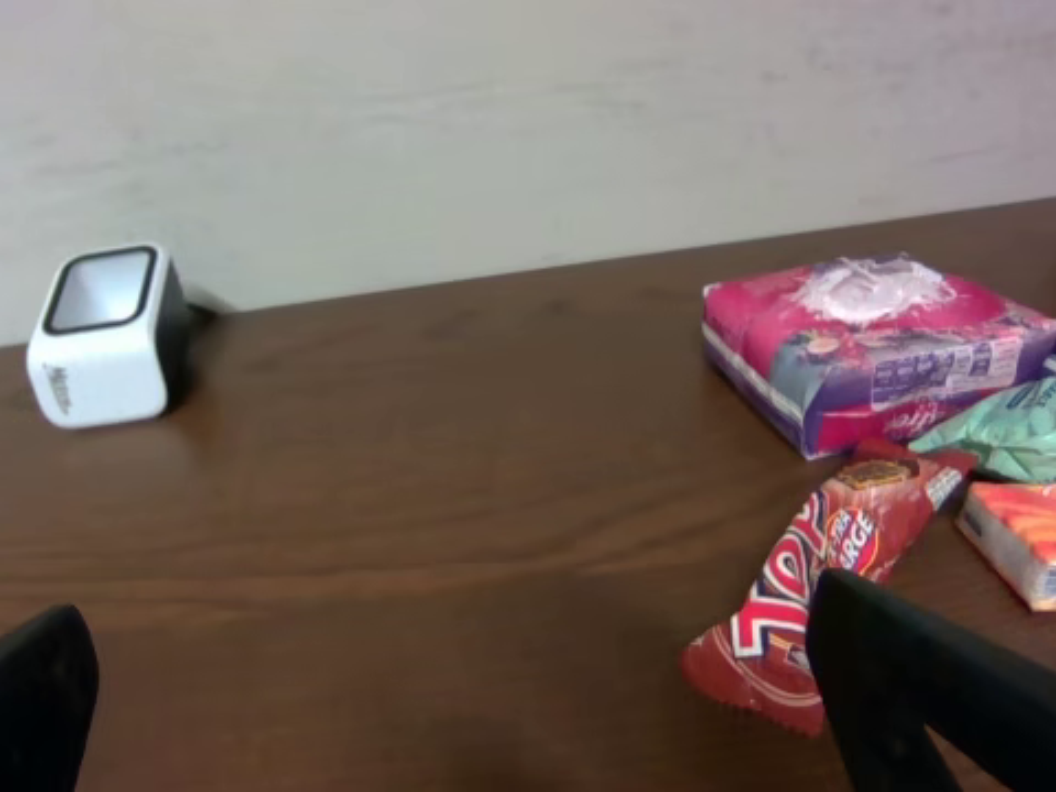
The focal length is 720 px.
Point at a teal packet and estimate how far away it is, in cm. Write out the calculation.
Pixel: (1048, 430)
Opposite edges: (1020, 386), (1047, 481)
Span in pixels = sqrt((1047 - 1020)^2 + (481 - 386)^2) = 99 px
Actual span: about 4.4 cm
Depth = focal length * actual span / span in pixels = 720 * 4.4 / 99 = 32.0 cm
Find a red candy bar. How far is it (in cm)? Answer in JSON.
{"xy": [859, 524], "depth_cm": 29.2}
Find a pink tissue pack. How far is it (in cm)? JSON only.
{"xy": [859, 344], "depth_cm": 34.5}
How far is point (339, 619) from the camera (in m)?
0.32
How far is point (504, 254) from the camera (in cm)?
58.9
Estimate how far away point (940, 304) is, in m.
0.36
